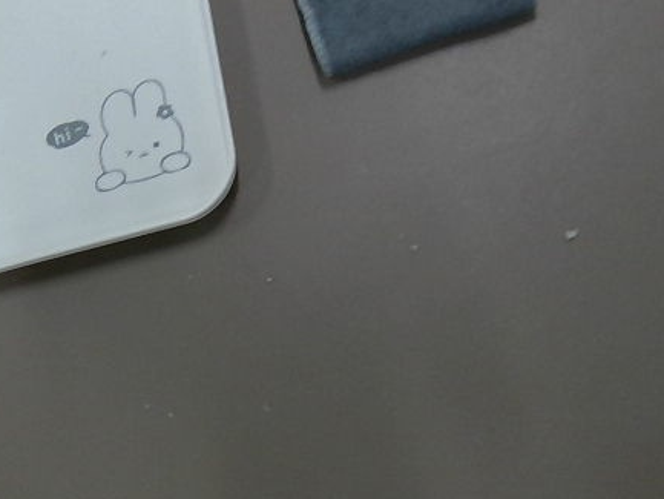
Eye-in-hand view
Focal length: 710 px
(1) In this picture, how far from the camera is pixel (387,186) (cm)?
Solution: 38.5 centimetres from the camera.
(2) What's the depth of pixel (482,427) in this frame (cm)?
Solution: 34.4 centimetres, roughly.
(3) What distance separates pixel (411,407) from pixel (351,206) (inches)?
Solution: Close to 4.4 inches.
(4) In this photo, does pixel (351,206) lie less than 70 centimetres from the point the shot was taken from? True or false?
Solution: True
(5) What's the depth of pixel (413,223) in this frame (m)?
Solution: 0.377 metres from the camera.
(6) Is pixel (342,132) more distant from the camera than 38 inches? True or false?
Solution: False
